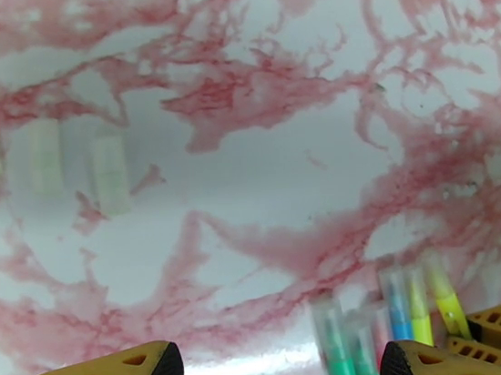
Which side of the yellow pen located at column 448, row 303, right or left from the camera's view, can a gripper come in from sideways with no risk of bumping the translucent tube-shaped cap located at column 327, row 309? right
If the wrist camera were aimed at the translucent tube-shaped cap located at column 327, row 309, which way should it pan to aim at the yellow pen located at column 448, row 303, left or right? right
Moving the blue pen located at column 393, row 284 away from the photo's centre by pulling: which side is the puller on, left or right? right
